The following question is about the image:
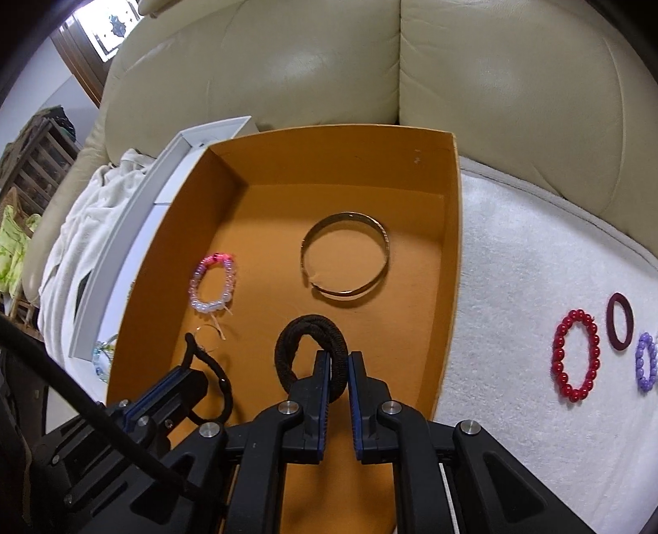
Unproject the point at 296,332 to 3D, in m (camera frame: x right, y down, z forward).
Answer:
(-0.016, 0.032, 0.122)

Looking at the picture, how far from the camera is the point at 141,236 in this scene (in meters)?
0.259

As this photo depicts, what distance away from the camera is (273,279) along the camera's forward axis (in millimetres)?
183

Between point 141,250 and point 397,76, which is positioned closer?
point 397,76

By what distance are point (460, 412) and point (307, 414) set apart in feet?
0.341

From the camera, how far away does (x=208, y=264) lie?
0.669 ft

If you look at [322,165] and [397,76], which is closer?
[322,165]

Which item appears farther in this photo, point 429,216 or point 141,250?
point 141,250

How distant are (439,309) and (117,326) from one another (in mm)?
312

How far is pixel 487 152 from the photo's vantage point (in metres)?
0.200

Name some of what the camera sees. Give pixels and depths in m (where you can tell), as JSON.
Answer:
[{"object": "purple bead bracelet", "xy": [647, 364]}, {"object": "orange box", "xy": [451, 247]}, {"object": "red bead bracelet", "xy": [576, 355]}, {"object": "maroon ring-shaped band", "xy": [620, 322]}, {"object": "white towel", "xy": [517, 289], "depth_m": 0.147}, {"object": "thick dark braided hair tie", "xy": [305, 330]}]

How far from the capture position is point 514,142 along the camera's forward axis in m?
0.176

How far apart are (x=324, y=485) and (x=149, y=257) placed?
19.8cm

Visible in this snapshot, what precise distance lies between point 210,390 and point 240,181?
18.9 centimetres

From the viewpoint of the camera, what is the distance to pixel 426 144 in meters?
0.145

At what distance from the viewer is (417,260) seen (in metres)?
0.165

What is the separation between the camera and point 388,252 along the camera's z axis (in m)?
0.162

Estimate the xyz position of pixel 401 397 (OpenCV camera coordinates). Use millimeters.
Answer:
(42, 75, 130)
